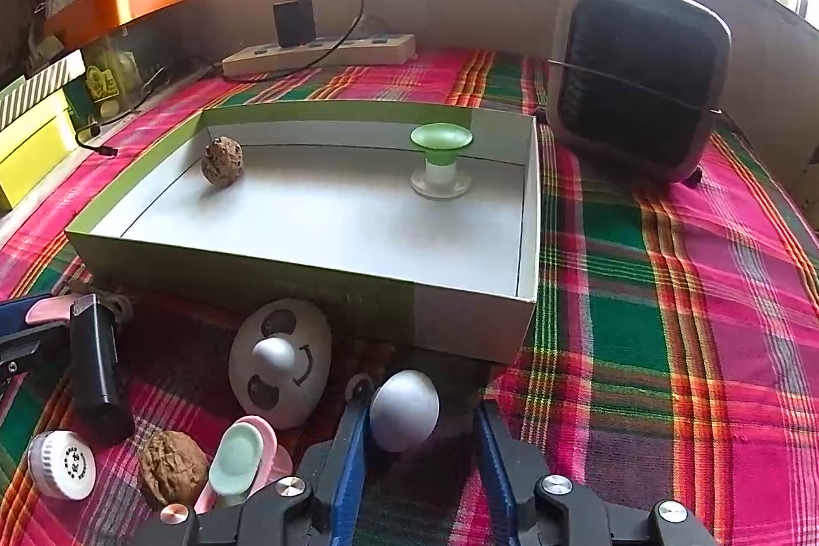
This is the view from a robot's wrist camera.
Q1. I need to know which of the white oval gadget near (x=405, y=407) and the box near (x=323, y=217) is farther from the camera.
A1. The box.

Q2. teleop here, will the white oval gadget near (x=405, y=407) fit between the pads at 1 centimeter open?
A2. No.

